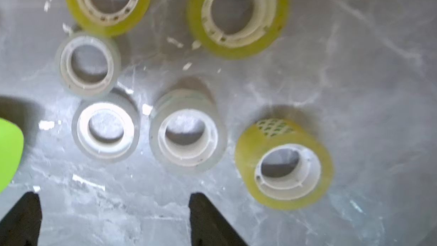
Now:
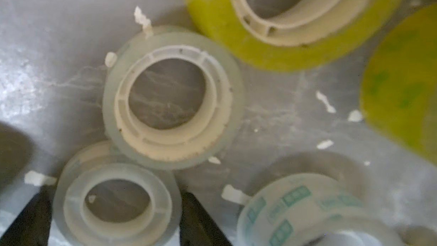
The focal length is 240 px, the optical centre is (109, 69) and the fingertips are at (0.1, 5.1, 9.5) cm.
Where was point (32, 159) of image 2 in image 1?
[40, 114]
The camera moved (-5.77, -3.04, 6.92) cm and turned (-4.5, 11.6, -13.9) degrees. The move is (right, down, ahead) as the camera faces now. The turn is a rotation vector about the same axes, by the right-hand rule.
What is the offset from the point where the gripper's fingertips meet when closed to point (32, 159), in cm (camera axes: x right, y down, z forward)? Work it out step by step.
In image 1: (40, 114)
Lens distortion: small
Corrected for the turn = (40, 114) rotated by (4.5, -11.6, 13.9) degrees = (-23, 73)
Shift in y = 73 − 159 = -86 px
Pixels from centre = 73 − 69 = 4 px
Depth = (focal length × move down − pixels from centre × move ahead) / shift = (240 × (-3.04) − 4 × 6.92) / (-86) = (-729.6 − 27.68) / (-86) = -757.28 / (-86) = 8.8 cm
Right of the camera ≈ -2.8 cm
Down from the camera ≈ 3.1 cm
Offset = (right, down, depth) − fingertips = (-2.8, 3.1, 8.8) − (0.1, 5.1, 9.5) = (-2.9, -2.0, -0.7) cm
Between the fingers? no
